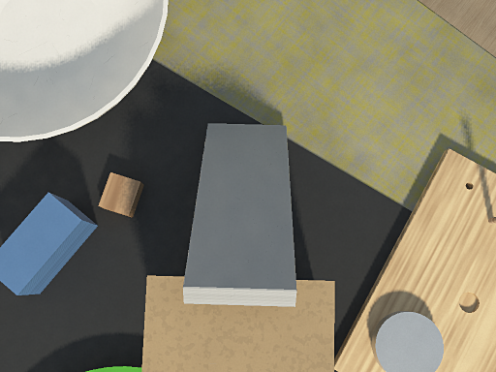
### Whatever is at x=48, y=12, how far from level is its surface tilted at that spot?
Around 0°.

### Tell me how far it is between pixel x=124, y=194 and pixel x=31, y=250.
Around 7.0 centimetres.

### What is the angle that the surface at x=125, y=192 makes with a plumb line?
Around 90°.

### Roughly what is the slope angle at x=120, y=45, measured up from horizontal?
Around 32°.

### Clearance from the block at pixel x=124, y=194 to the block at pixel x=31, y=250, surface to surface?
Around 1.2 centimetres.

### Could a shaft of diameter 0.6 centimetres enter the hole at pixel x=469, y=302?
Yep.

